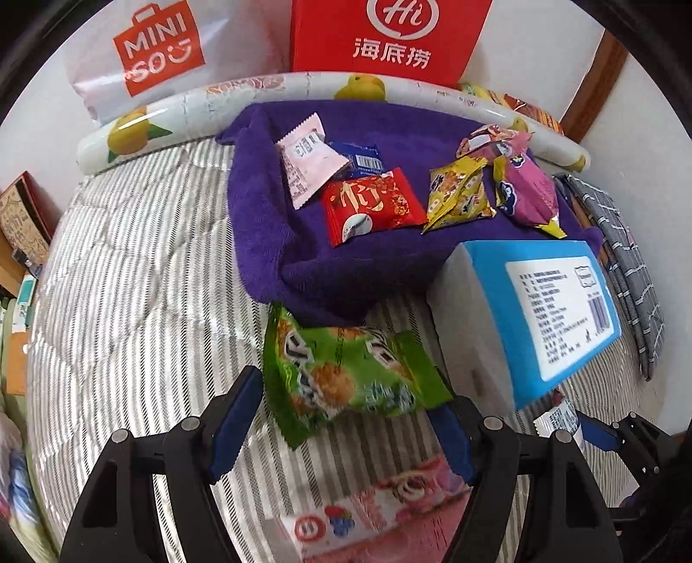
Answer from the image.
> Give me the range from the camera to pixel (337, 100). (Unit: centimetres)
about 21.2 cm
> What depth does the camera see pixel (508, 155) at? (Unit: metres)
about 0.212 m
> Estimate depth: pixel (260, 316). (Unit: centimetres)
about 15.2 cm
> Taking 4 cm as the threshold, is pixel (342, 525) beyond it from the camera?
yes
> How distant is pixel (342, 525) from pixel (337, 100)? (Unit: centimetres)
about 32.4 cm
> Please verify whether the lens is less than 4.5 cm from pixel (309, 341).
no
